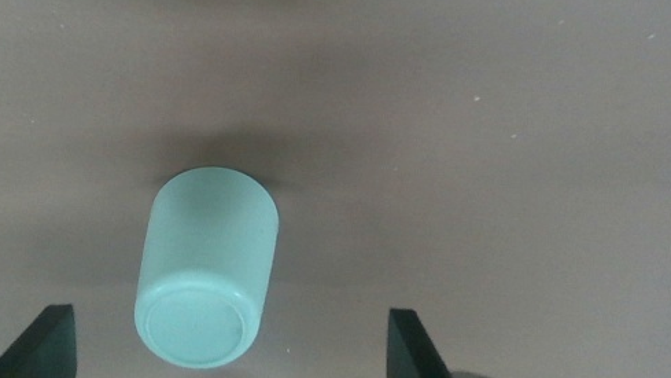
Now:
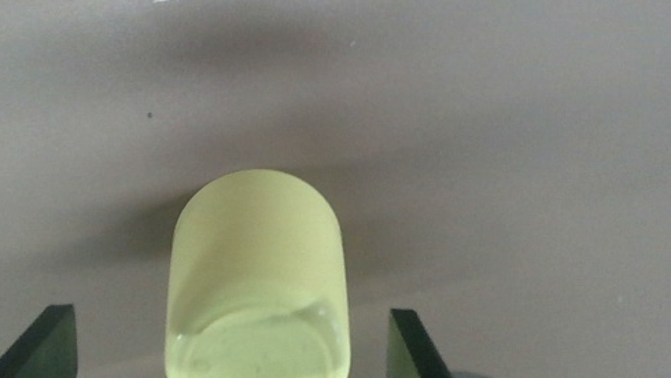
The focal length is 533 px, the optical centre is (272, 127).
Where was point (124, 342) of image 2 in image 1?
out of view
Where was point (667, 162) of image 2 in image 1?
out of view
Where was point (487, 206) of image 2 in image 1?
out of view
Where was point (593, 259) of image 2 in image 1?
out of view
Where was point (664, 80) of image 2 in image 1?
out of view
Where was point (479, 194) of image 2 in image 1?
out of view
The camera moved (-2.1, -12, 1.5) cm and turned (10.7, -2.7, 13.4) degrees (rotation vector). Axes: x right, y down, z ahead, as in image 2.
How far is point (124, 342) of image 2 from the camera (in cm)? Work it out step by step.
Same point in image 1: out of view, so can't triangulate
Depth by eye ≈ 24.7 cm
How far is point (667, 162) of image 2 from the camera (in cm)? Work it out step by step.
Same point in image 1: out of view, so can't triangulate
Depth by eye ≈ 23.7 cm
